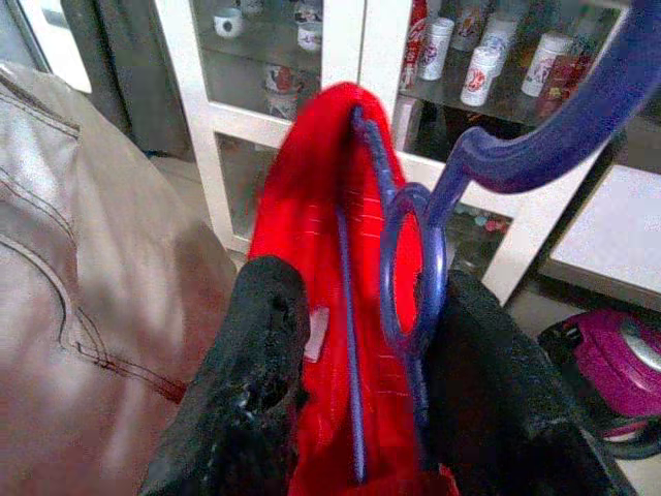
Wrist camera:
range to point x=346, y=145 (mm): 188
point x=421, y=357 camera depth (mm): 85
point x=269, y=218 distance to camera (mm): 207
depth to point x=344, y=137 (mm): 186
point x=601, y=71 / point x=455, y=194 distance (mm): 26
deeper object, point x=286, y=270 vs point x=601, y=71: point x=286, y=270
